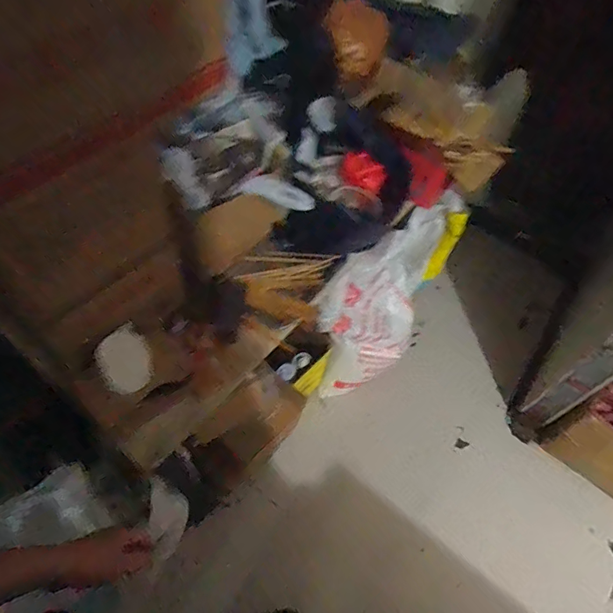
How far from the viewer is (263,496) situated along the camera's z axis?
1.509 meters

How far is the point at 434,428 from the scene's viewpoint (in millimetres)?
1740

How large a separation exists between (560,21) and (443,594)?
2.230m

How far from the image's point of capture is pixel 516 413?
66.71 inches

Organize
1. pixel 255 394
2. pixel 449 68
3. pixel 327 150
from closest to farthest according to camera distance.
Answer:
pixel 327 150 → pixel 255 394 → pixel 449 68

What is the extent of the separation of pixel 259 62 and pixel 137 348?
2.214 ft

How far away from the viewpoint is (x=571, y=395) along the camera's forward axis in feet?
4.676

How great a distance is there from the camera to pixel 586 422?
5.292 feet

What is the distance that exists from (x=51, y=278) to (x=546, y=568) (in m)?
1.749

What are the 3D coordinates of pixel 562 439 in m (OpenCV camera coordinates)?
(0.975, 0.507, 1.638)

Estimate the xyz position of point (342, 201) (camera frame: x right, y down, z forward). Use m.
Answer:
(0.097, -0.282, 1.154)

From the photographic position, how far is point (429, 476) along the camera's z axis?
165.3 centimetres

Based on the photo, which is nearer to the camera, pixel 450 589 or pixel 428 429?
pixel 450 589

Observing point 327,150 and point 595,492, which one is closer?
point 327,150

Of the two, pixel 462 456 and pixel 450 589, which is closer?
pixel 450 589

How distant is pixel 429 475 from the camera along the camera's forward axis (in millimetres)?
1656

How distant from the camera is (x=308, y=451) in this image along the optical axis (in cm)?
177.8

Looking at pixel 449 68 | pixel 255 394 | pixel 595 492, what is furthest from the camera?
pixel 449 68

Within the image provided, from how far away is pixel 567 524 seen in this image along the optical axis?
154.2 centimetres

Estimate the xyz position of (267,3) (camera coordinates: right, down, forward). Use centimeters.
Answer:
(-8.4, -65.5, 92.9)

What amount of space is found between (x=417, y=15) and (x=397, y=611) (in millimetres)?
2112

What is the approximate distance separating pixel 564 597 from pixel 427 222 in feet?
4.372

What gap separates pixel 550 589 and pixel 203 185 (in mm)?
1681
